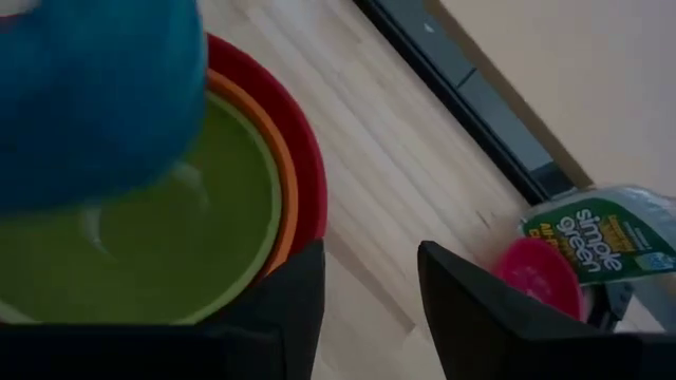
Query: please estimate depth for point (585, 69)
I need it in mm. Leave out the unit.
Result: 560
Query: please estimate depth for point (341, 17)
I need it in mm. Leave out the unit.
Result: 471
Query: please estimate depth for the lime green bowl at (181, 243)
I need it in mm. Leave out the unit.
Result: 259
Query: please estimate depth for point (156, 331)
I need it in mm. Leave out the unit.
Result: 34
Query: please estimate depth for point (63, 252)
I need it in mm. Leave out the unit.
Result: 225
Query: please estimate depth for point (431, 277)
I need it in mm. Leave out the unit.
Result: 92
